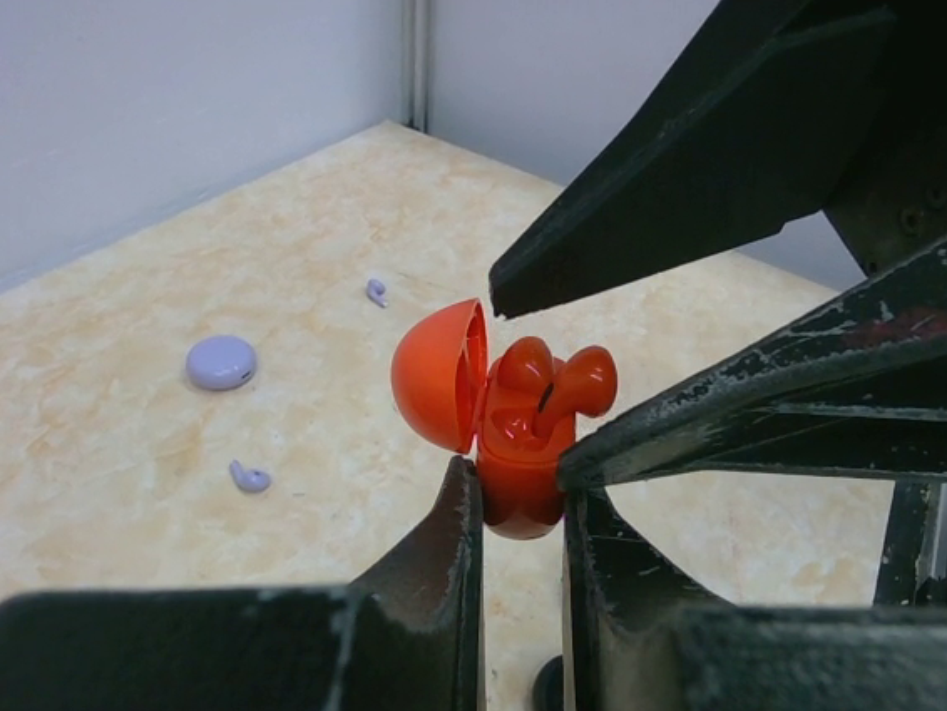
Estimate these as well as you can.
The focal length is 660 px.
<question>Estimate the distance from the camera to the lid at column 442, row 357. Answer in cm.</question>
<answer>12.7 centimetres.</answer>
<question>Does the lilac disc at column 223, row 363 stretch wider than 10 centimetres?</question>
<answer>Nope.</answer>
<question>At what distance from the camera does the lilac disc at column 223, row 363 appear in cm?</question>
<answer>48.8 centimetres.</answer>
